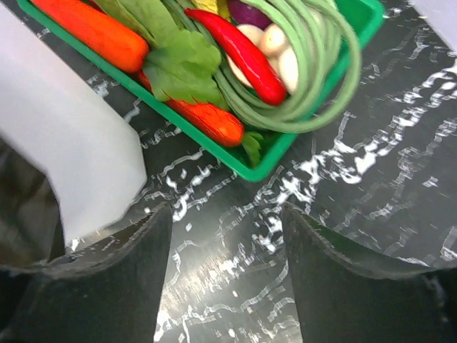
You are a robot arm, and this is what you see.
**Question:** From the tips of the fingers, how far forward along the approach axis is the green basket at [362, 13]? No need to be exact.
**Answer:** 10 inches

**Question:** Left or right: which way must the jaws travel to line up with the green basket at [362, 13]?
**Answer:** Right

